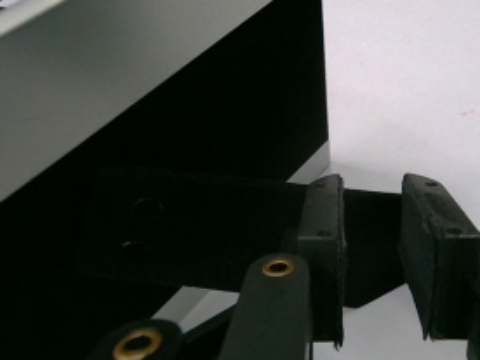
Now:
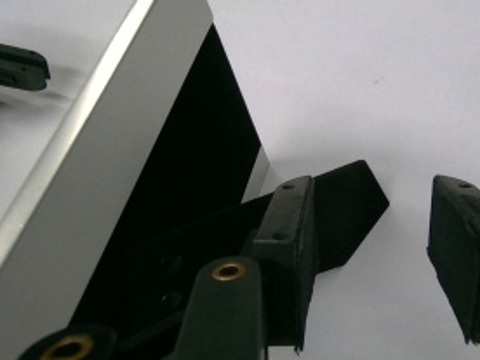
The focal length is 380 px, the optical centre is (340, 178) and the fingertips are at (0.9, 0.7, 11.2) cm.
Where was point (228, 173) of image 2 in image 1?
[275, 149]
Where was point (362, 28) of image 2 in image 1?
[463, 57]
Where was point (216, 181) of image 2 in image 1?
[257, 151]
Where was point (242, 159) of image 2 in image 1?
[299, 144]
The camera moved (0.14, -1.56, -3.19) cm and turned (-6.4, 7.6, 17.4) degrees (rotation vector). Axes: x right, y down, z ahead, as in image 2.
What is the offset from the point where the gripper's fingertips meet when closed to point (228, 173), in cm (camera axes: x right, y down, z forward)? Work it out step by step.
Match in image 1: (275, 149)
Lens distortion: small
Without the rotation = (275, 149) rotated by (6.4, -7.6, -17.4) degrees = (209, 134)
Shift in y = 134 − 173 = -39 px
Pixels from centre = 134 − 178 = -44 px
Depth = (focal length × move down − pixels from centre × move ahead) / shift = (380 × (-1.56) − (-44) × (-3.19)) / (-39) = (-592.8 − 140.36) / (-39) = -733.16 / (-39) = 18.8 cm
Right of the camera = (x − centre x) × depth / focal length = (228 − 340) × 18.8 / 380 = -5.5 cm
Down from the camera = (y − centre y) × depth / focal length = (173 − 178) × 18.8 / 380 = -0.2 cm
From the fingertips = (right, down, depth) − fingertips = (-5.5, -0.2, 18.8) − (0.9, 0.7, 11.2) = (-6.4, -0.9, 7.6) cm
Between the fingers? no
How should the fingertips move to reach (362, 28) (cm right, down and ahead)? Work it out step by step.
Match in image 1: (463, 57)
Lens distortion: small
Without the rotation = (463, 57) rotated by (6.4, -7.6, -17.4) degrees = (366, -12)
Shift in y = -12 − 28 = -40 px
Pixels from centre = -12 − 178 = -190 px
Depth = (focal length × move down − pixels from centre × move ahead) / shift = (380 × (-1.56) − (-190) × (-3.19)) / (-40) = (-592.8 − 606.1) / (-40) = -1198.9 / (-40) = 30.0 cm
Right of the camera = (x − centre x) × depth / focal length = (362 − 340) × 30.0 / 380 = 1.7 cm
Down from the camera = (y − centre y) × depth / focal length = (28 − 178) × 30.0 / 380 = -11.8 cm
From the fingertips = (right, down, depth) − fingertips = (1.7, -11.8, 30.0) − (0.9, 0.7, 11.2) = (0.8, -12.5, 18.8) cm
Between the fingers? no
